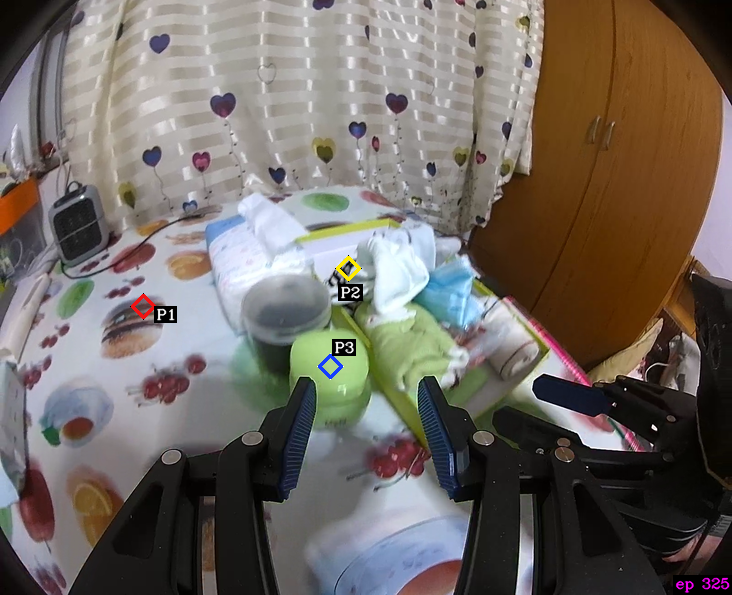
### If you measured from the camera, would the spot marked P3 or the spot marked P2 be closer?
The spot marked P3.

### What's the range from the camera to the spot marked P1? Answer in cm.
26.0 cm.

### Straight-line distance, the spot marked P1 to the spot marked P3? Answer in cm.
26.4 cm.

